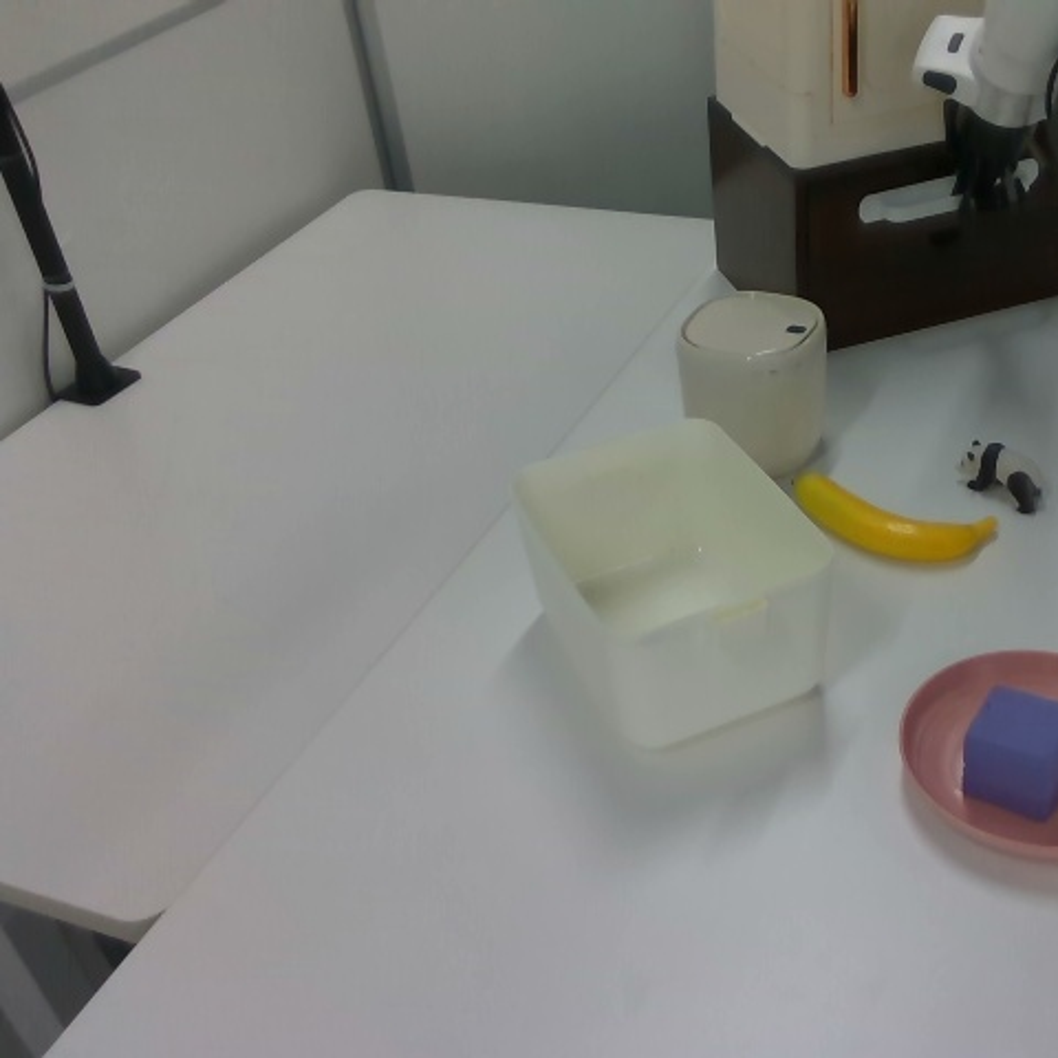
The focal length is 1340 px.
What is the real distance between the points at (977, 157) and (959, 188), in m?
0.10
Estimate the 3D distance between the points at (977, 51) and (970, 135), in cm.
9.9
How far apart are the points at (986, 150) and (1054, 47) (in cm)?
15.9
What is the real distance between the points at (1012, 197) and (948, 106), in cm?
11.7
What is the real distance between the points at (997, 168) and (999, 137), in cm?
4.9
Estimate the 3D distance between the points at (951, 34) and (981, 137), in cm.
9.7
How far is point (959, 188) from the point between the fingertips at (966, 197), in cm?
1.5
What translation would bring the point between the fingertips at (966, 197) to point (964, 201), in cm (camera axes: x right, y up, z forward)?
-0.6, -0.9, -2.0
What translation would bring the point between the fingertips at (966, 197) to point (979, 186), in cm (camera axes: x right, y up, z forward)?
0.3, -0.2, -5.4
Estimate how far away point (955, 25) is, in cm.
120.5
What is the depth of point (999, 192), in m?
1.29
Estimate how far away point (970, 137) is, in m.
1.25
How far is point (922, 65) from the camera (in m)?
1.20
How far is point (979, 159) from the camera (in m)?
1.29
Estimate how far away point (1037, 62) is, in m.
1.12
